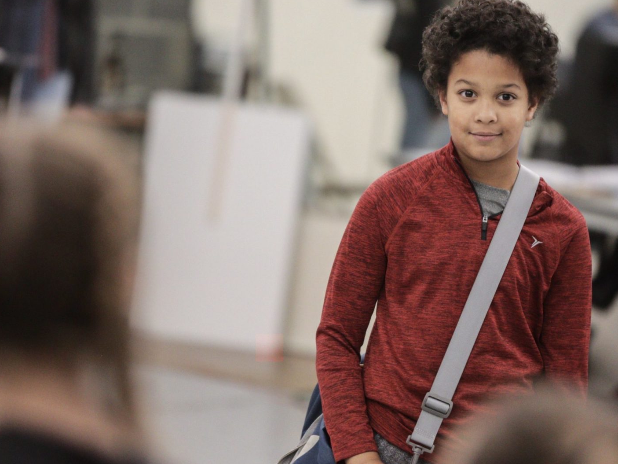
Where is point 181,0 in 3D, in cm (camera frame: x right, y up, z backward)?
(-71, 129, -1135)

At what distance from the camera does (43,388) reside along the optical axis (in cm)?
174

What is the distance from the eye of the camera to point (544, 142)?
1059 cm

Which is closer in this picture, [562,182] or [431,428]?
[431,428]

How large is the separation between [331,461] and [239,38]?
24.6 ft

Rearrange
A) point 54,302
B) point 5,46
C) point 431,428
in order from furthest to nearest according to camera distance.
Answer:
point 5,46 > point 431,428 > point 54,302

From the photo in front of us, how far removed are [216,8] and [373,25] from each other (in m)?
0.92

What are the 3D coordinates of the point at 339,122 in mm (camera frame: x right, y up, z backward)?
(166, 600, -11169)

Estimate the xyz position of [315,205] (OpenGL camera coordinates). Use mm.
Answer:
(33, 140, -10954)

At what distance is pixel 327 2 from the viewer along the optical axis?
435 inches

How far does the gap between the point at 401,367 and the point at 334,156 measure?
8361 mm

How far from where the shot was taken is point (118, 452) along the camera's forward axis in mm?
1756

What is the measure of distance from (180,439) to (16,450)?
589 cm

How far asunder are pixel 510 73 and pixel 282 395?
621 centimetres

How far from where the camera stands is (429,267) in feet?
9.20

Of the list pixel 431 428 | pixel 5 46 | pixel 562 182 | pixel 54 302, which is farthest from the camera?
pixel 5 46

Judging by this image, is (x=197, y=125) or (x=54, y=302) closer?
(x=54, y=302)

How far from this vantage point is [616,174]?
7.99m

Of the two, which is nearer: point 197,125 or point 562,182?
point 562,182

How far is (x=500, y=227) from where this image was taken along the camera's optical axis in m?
2.79

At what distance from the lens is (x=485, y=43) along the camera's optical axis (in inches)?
111

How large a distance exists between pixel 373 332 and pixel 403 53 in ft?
26.0

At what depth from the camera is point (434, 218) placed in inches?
112
